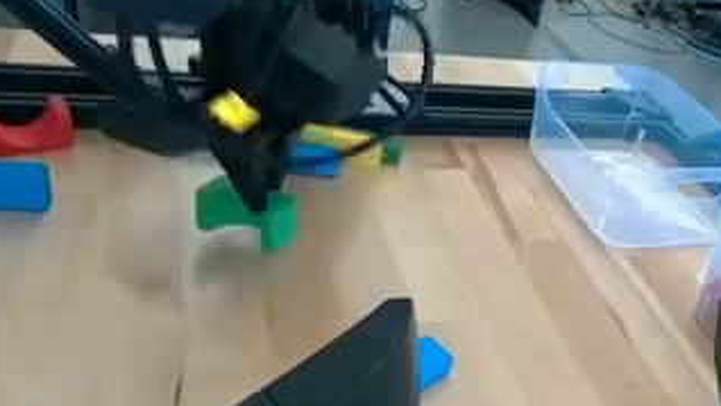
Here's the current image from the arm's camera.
Q1. I'm trying to figure out if the spot at x=416, y=246 or the spot at x=395, y=391 is closer to the camera. Which? Reply in plain English.
A1. The spot at x=395, y=391 is closest.

Q2. which is nearer, the spot at x=617, y=85 or the spot at x=341, y=87
Reply in plain English.
A2. The spot at x=341, y=87 is the nearer one.

Q3. Camera-to-spot at x=246, y=55 range in centimetres? Reply in plain English.
A3. 43.6 centimetres.

Q4. depth check: the spot at x=642, y=78 vs the spot at x=561, y=375, which is farther
Reply in plain English.
A4. That's the spot at x=642, y=78.

Q5. Estimate, in the real 3D scene, the distance from the spot at x=341, y=87 to the spot at x=561, y=375. In centimetres, please. Reply in plain English.
A5. My estimate is 22.2 centimetres.

Q6. Please compute the straight-line distance between the spot at x=642, y=78 and the spot at x=246, y=55. In centimetres, please. Reply in plain English.
A6. It comes to 46.6 centimetres.

